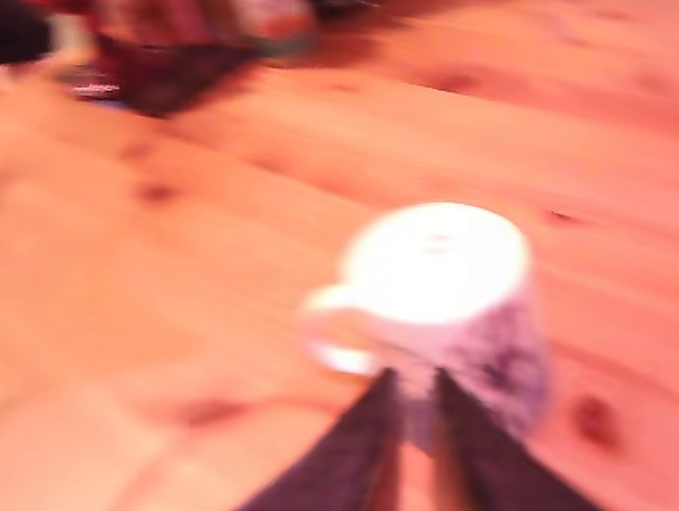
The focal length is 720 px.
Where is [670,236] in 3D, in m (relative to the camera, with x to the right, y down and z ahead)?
(0.183, -0.010, 0.387)

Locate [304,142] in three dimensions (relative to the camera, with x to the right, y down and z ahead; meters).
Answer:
(-0.027, -0.087, 0.556)

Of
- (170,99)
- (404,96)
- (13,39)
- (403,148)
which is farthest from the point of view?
(170,99)

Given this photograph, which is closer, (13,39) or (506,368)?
(13,39)

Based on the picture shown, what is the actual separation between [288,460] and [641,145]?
29.5 cm

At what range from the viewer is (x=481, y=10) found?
0.660m

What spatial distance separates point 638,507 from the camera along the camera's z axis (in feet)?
0.933

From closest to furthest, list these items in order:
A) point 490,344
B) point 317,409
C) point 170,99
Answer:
1. point 490,344
2. point 317,409
3. point 170,99

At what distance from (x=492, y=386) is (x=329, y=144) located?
29.4cm

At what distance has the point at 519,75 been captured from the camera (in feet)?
1.822

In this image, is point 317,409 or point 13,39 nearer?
point 13,39

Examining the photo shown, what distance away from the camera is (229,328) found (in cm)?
42.1

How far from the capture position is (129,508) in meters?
0.348

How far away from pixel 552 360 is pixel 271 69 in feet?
1.392

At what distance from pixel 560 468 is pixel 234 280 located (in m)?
0.229

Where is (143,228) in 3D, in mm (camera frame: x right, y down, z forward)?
(-136, -19, 520)

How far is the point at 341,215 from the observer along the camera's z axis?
1.560 ft

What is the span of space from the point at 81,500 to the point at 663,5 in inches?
21.85

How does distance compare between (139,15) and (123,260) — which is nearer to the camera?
(123,260)

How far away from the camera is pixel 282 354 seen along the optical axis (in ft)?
1.297

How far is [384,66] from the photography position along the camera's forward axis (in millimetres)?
622

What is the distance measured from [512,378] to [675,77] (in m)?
0.316

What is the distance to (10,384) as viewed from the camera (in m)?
0.433
